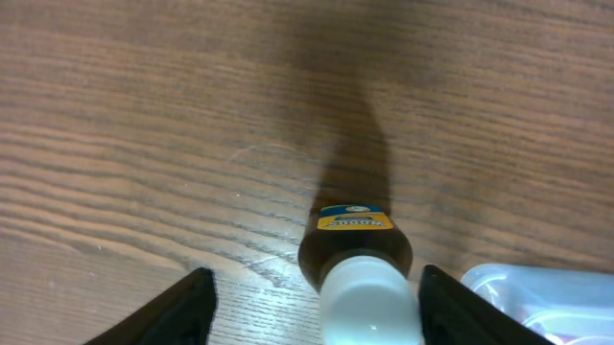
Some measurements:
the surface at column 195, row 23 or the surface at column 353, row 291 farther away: the surface at column 195, row 23
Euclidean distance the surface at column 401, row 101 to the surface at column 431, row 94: 0.7 inches
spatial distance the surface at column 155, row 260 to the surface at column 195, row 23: 6.2 inches
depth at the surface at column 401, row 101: 7.5 inches
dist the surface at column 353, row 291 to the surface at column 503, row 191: 6.0 inches
